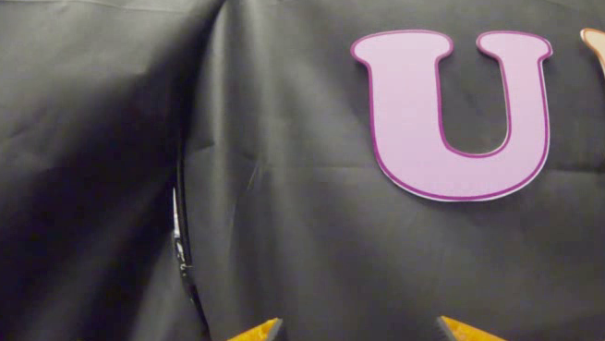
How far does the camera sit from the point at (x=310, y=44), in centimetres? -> 44.8 cm.
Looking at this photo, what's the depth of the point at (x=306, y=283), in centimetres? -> 38.6 cm.
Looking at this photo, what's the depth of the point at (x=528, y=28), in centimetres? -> 33.4 cm.
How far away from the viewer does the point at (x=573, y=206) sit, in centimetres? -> 30.2 cm.
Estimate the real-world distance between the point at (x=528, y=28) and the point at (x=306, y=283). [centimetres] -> 57.1 cm.
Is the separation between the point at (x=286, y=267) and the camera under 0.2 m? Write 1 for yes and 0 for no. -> 0
